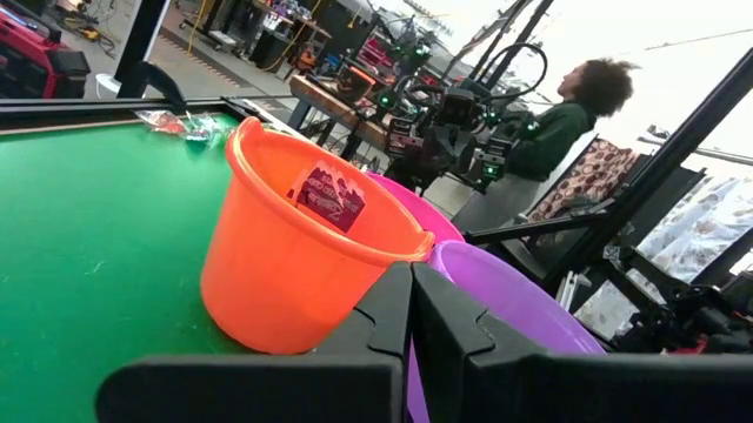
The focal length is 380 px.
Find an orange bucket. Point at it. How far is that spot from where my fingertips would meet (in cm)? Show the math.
Where the fingertips would meet: at (414, 281), depth ≈ 11.0 cm
Orange bucket: at (314, 229), depth ≈ 21.8 cm
Ahead = object depth − fingertip depth = 21.8 − 11.0 = 10.8 cm
Right of the fingertips ≈ -4.7 cm
Down from the fingertips ≈ -1.1 cm
Distance = √(ahead² + right² + down²) = √(10.8² + (-4.7)² + (-1.1)²) = 11.8 cm
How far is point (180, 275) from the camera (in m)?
0.318
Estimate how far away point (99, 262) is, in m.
0.284
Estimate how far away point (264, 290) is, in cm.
25.5
